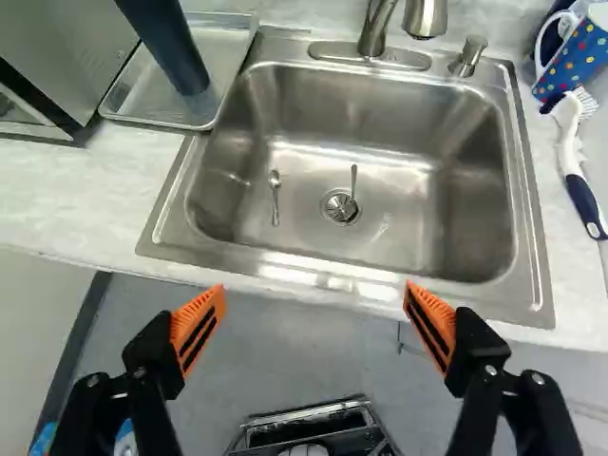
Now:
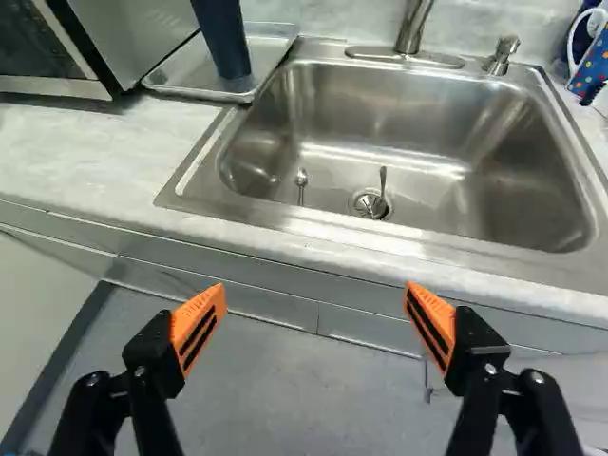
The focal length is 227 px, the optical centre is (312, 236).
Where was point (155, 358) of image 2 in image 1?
on the gripper
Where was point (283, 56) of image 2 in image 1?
[243, 61]
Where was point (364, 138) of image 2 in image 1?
[333, 136]
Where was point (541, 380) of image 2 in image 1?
on the gripper
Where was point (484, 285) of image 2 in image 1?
hidden
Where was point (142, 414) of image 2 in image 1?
on the gripper
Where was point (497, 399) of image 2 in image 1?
on the gripper
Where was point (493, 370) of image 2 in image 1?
on the gripper
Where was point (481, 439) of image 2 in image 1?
on the gripper
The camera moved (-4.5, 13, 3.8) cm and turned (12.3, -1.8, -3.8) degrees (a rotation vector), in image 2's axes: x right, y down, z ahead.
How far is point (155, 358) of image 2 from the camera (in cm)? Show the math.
In image 1: it moves with the camera, so can't triangulate
Depth by eye ≈ 10.7 cm
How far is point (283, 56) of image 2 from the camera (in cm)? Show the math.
In image 1: (243, 61)
Lens distortion: small
Without the rotation = (243, 61) rotated by (-12.3, 1.8, 3.8) degrees = (267, 126)
Disparity in y = 126 - 56 = 70 px
Pixels from centre = 126 - 236 = -110 px
Depth = (focal length · move down - pixels from centre · move ahead) / disparity = (227 · 13 - (-110) · 3.8) / 70 = (2951 - (-418)) / 70 = 3369 / 70 = 48.1 cm
